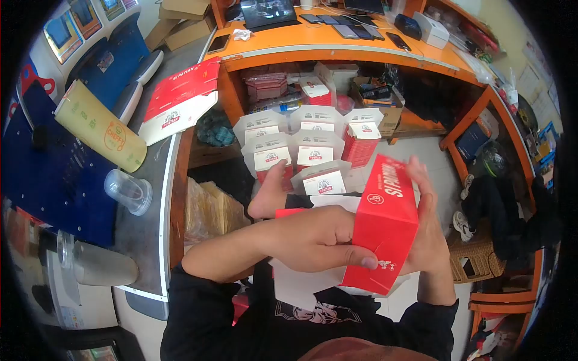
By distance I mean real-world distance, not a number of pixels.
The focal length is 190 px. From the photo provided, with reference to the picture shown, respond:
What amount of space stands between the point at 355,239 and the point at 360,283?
0.07 metres

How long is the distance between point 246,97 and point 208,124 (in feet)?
1.39

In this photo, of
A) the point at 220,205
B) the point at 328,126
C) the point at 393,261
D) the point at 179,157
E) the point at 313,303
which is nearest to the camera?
the point at 393,261

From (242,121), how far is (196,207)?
0.57 m

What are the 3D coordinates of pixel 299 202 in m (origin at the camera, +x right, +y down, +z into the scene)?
(0.044, 0.073, 0.572)

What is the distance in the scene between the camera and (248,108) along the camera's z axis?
1309mm

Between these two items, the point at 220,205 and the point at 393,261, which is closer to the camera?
the point at 393,261

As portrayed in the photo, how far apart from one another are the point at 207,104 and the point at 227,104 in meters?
0.37

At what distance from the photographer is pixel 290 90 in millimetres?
1292

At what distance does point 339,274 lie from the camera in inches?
8.19

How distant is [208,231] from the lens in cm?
51.4

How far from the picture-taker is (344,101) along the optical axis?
3.455ft

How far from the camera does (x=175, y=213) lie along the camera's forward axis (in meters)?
0.38

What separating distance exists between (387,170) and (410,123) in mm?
1340

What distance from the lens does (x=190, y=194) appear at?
18.69 inches

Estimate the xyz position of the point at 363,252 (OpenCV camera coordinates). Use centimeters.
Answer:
(7.7, 7.2, 16.0)

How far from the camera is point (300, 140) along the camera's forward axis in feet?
3.00

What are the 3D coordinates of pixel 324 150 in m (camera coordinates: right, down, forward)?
(0.199, -0.144, 0.910)

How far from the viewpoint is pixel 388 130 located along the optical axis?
1.05 meters

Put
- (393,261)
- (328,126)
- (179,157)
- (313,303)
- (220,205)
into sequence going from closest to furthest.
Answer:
(393,261), (313,303), (179,157), (220,205), (328,126)

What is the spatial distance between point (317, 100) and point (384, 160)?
69.4 centimetres

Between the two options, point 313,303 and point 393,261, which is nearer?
point 393,261
